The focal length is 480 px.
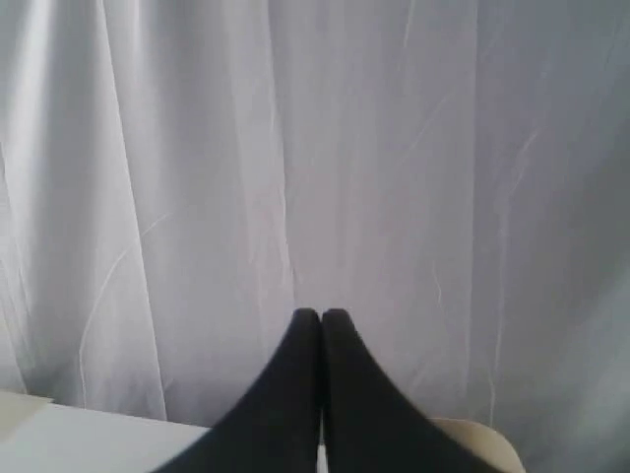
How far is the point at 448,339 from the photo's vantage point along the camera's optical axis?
694mm

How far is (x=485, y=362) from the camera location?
2.290ft

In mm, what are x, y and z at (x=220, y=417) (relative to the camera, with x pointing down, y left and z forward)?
(335, 152, 806)

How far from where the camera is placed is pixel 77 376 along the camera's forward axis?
84.9cm

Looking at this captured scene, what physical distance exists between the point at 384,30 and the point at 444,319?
0.395 meters

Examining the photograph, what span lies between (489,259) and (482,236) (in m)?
0.035

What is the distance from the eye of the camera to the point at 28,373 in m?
0.868

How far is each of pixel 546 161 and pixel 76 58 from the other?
0.616 meters

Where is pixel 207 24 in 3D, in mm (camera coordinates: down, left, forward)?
(-235, 131, 601)

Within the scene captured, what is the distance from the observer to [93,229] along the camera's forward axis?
73.6 centimetres

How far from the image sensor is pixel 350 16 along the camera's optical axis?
0.567 m

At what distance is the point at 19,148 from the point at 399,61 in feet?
1.817

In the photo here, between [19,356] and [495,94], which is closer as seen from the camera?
[495,94]

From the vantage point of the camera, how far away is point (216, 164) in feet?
2.172

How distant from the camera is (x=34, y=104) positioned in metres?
0.679

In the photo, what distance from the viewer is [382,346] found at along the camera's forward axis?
716 millimetres

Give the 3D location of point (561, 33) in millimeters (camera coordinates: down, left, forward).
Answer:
(-199, -274, 540)

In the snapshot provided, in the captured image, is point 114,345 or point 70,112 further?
point 114,345

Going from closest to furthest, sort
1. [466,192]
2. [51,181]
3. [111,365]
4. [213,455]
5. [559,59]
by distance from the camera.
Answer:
[213,455]
[559,59]
[466,192]
[51,181]
[111,365]

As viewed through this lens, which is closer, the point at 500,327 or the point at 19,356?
the point at 500,327

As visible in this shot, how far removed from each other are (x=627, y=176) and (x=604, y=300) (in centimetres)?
16.7

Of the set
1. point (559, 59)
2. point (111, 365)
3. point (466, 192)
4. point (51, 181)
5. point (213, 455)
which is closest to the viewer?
point (213, 455)

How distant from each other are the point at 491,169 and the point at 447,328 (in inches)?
9.24
